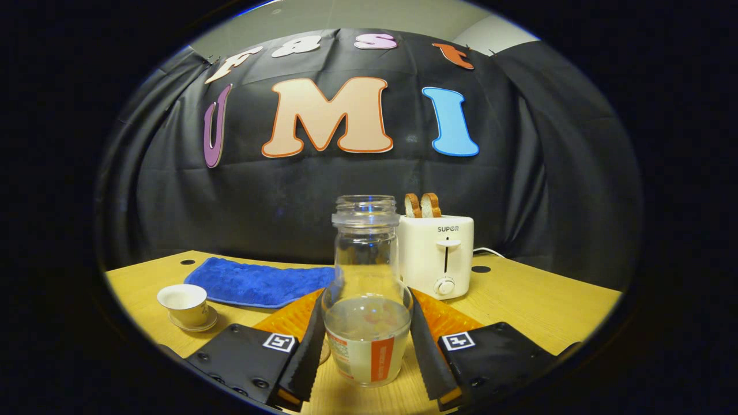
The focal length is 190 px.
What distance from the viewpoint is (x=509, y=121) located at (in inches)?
18.33

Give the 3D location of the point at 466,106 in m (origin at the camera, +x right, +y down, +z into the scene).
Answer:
(0.319, -0.396, 0.457)

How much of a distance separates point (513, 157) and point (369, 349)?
71.3cm

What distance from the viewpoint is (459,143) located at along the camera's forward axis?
0.458 m

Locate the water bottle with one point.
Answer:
[367,305]

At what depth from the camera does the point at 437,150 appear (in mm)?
455

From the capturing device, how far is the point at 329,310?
0.302ft

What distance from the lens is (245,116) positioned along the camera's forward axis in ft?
1.332

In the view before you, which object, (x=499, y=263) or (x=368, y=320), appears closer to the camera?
(x=368, y=320)

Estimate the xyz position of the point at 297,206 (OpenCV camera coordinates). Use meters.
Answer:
(-0.190, -0.015, 0.454)

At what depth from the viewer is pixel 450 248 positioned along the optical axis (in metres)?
0.251

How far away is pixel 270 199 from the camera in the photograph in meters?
0.448

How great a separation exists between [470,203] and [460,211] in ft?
0.149

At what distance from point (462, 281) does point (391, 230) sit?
244mm

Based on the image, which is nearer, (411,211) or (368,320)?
(368,320)

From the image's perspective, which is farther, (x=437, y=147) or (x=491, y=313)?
(x=437, y=147)

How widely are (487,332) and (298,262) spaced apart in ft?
1.714

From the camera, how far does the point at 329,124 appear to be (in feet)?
1.384
